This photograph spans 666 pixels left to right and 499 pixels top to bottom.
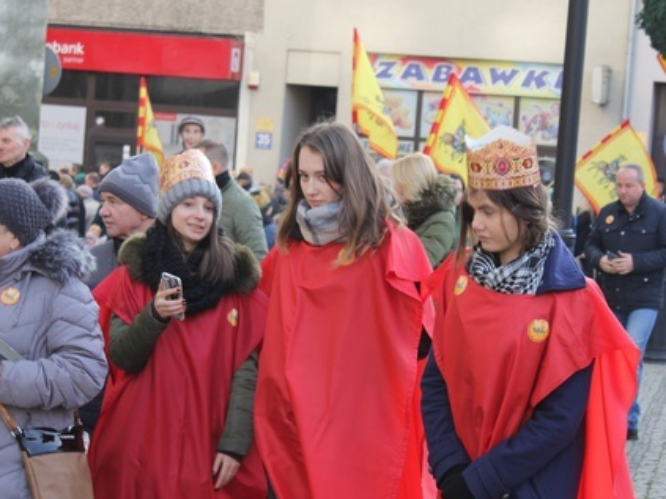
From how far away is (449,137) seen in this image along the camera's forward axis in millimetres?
19235

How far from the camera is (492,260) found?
4903 millimetres

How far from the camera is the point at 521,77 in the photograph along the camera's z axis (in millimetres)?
34526

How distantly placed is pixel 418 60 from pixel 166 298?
97.9ft

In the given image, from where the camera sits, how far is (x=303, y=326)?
585 centimetres

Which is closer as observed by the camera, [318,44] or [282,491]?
[282,491]

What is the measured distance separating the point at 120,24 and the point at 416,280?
103 ft

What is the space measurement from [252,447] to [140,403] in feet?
1.34

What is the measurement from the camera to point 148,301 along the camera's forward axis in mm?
5942

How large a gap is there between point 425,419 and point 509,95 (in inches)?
1183

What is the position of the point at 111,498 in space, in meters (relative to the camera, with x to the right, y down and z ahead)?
(-0.76, 0.85, 6.01)

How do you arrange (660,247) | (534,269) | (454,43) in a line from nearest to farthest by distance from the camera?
(534,269)
(660,247)
(454,43)

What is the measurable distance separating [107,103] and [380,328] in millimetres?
30921

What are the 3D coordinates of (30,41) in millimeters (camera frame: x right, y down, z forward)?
(-3427, -2356, 20036)

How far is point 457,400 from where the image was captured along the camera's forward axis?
4.93 meters

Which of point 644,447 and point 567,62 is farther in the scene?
point 644,447

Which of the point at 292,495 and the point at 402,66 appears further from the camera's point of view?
the point at 402,66

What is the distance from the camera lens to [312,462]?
581 cm

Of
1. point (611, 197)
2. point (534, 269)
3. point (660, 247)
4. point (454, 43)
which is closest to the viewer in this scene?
point (534, 269)

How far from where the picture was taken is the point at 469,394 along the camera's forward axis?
490 cm

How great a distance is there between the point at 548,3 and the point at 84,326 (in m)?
29.9

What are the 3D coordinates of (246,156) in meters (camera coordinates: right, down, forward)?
(-1.74, -1.87, 35.58)

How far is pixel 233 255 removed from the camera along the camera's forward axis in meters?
6.05
